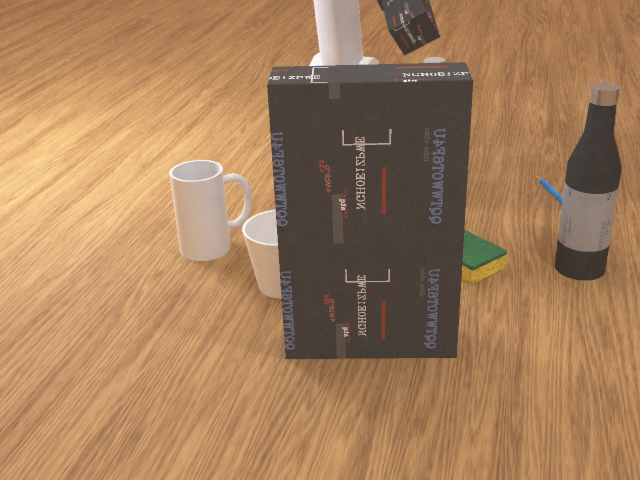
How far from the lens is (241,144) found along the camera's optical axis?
1.384 metres

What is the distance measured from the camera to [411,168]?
2.434 feet

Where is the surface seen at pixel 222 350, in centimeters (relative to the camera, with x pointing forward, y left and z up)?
(87.1, 10.5, -11.9)

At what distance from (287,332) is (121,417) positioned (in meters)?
0.184

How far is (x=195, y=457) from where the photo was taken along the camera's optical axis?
0.731m

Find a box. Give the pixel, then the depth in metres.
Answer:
[370,206], 0.762 metres

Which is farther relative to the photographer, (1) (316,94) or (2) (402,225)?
(2) (402,225)

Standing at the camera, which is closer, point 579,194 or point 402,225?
point 402,225

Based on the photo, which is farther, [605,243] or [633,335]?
[605,243]

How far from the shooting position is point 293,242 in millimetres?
784

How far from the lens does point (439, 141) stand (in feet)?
2.389

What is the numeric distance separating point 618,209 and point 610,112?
280 mm

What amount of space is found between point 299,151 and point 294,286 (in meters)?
0.146

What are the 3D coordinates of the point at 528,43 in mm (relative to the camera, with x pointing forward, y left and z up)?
(1865, -481, 454)

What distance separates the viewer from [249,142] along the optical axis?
139.0cm

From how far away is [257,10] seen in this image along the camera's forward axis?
7.356ft

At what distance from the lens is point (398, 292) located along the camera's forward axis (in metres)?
0.808

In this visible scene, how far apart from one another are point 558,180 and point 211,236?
1.765 feet

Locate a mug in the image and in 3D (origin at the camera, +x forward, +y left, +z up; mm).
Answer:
(204, 208), at (1005, 144, 39)
